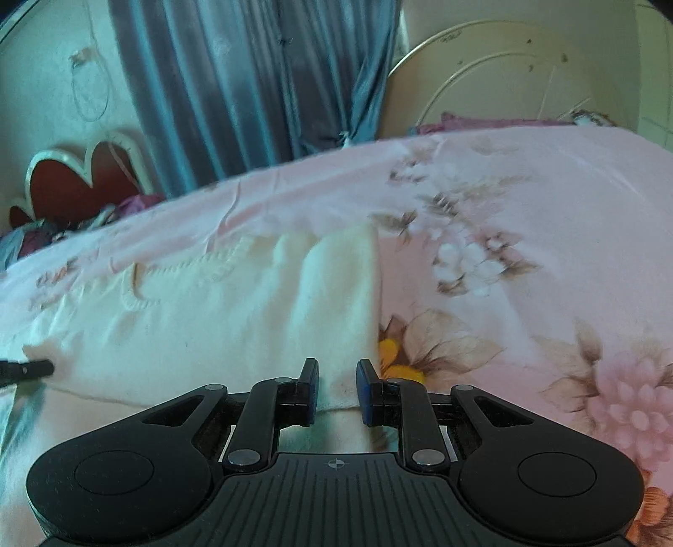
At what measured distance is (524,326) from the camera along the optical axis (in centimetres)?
17.6

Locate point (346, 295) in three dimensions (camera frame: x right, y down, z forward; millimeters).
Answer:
(7, 3, 223)

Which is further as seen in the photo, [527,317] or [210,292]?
[210,292]

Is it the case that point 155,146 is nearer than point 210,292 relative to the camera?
No

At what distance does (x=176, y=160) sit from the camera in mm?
1337

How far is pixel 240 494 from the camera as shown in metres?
0.05

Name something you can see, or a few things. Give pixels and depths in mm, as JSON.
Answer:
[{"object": "bedspread", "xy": [526, 236], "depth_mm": 240}, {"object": "sweater", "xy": [253, 320], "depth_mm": 224}]

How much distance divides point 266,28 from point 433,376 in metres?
1.47

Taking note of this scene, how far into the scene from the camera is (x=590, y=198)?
26.1 cm

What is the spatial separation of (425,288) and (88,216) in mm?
2023

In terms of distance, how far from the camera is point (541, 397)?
0.457 ft

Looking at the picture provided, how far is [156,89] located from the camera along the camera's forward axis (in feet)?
3.52

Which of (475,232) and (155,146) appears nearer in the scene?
(475,232)

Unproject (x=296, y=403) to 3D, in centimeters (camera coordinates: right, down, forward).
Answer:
(-1.2, 3.4, 9.0)

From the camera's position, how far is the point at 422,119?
4.371 feet

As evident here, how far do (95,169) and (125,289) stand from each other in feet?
5.39

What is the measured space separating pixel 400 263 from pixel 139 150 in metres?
1.67

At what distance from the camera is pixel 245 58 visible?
3.477 ft
